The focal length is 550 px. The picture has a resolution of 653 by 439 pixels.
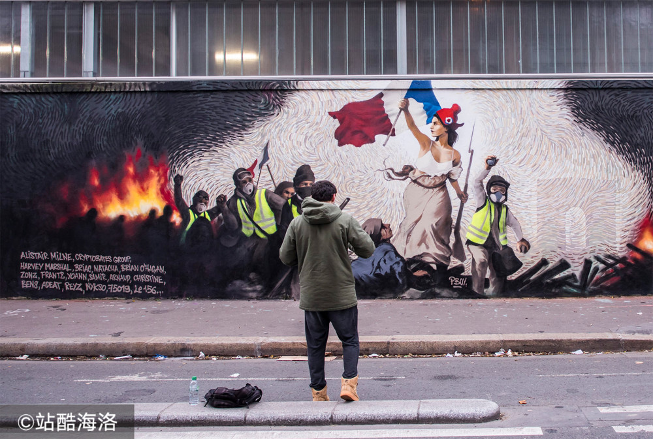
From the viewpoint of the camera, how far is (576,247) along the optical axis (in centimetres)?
1052

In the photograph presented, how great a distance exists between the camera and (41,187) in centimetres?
1106

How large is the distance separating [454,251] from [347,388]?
651 centimetres

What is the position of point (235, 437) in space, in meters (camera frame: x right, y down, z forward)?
(-0.69, 1.64, 4.11)

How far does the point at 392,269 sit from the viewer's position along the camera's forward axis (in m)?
10.6

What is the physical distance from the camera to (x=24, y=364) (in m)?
6.81

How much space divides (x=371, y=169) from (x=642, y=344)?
5.47 metres

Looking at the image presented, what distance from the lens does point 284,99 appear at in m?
10.7

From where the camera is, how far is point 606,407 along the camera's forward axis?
4.64 m

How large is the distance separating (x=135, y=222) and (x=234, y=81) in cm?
343

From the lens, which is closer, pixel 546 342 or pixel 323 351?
pixel 323 351

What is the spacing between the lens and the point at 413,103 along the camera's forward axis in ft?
34.9

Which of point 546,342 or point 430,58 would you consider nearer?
point 546,342

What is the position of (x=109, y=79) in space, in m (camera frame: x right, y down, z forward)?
(-4.40, -2.85, 11.08)

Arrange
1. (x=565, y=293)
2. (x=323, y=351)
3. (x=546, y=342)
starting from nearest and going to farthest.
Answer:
(x=323, y=351)
(x=546, y=342)
(x=565, y=293)

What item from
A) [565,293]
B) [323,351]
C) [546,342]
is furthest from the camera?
[565,293]

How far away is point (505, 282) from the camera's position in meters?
10.6

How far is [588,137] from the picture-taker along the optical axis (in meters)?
10.5

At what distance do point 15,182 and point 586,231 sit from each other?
11399 millimetres

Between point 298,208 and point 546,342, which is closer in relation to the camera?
point 546,342

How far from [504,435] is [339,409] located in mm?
1263

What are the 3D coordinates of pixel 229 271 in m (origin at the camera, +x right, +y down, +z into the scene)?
(-1.91, 1.02, 10.79)

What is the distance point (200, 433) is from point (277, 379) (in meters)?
1.72
